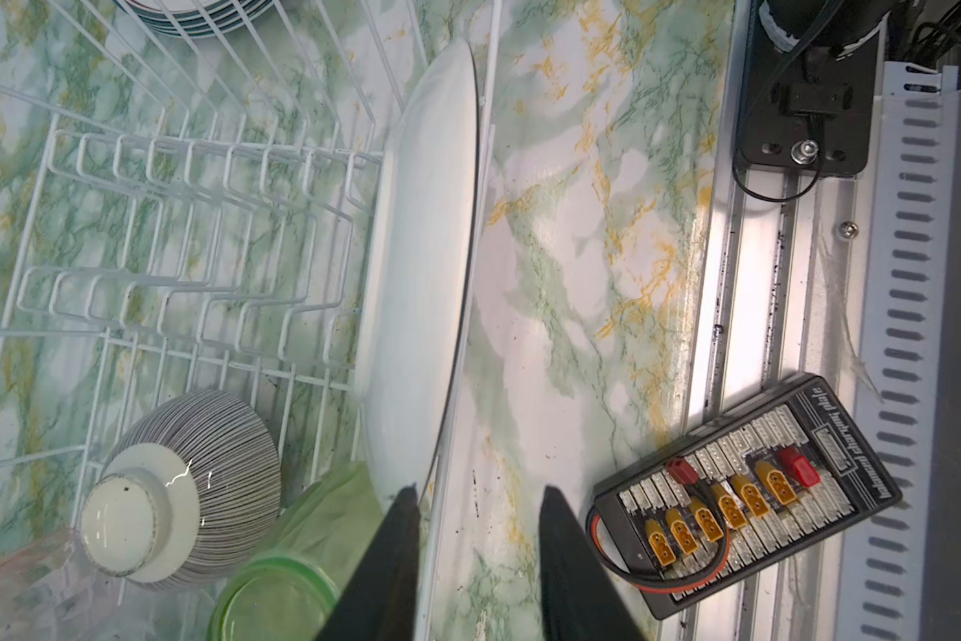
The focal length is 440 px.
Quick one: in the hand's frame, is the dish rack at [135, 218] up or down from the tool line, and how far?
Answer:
down: 0.043 m
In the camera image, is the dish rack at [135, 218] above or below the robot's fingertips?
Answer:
above
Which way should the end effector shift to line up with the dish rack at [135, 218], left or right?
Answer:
left
